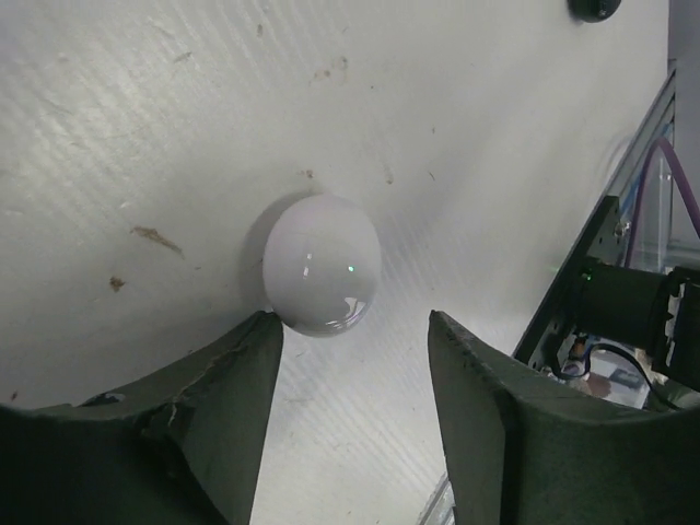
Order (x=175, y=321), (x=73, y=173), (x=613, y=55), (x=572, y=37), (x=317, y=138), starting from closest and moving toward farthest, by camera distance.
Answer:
(x=73, y=173)
(x=175, y=321)
(x=317, y=138)
(x=572, y=37)
(x=613, y=55)

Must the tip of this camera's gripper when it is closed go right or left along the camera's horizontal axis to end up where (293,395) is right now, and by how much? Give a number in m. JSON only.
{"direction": "left", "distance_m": 0.022}

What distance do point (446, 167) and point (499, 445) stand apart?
15.9cm

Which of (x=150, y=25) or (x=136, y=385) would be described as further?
(x=150, y=25)

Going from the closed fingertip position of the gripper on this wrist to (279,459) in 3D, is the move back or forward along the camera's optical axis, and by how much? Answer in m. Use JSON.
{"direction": "forward", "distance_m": 0.020}

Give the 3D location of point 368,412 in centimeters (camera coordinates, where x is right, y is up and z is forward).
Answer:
(0.8, -6.9, 20.3)

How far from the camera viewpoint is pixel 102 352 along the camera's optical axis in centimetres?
11.5

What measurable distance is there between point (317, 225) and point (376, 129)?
0.058 m

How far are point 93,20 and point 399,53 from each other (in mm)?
110

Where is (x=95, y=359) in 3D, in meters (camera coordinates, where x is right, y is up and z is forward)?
(-0.069, -0.025, 0.114)

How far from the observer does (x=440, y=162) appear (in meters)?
0.204

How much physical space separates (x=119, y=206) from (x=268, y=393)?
0.069 metres

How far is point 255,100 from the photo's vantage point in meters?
0.132

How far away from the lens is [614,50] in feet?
1.081

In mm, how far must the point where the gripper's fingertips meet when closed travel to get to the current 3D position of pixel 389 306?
53

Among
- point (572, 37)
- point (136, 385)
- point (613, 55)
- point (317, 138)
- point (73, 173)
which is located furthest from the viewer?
point (613, 55)

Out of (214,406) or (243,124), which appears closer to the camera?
(214,406)

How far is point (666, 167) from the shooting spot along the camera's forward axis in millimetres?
522

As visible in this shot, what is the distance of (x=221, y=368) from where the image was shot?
0.302 ft

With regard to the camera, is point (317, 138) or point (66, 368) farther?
point (317, 138)

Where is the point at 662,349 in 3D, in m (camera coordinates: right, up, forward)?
(0.225, -0.060, 0.305)

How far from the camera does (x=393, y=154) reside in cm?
17.9

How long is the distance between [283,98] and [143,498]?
11.7 cm

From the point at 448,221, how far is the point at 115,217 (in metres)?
0.155

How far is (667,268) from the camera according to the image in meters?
0.654

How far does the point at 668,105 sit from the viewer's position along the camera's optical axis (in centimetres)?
48.4

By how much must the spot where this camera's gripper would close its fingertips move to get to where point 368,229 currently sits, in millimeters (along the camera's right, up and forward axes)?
(6, 31, -2)
